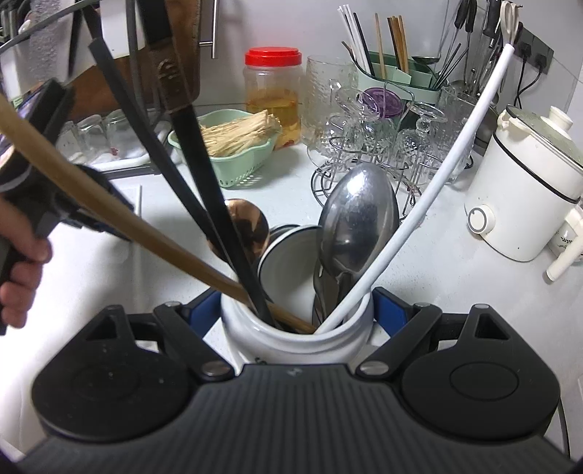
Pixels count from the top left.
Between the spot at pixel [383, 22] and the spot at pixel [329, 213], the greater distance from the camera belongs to the spot at pixel [383, 22].
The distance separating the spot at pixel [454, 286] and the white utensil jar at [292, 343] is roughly 26 centimeters.
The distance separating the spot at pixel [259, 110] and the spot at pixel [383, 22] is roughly 29 centimeters.
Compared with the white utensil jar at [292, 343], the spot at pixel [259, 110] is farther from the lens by 30 centimeters.
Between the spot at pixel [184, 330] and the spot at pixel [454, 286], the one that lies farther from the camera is the spot at pixel [454, 286].
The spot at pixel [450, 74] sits 41 centimeters from the camera.
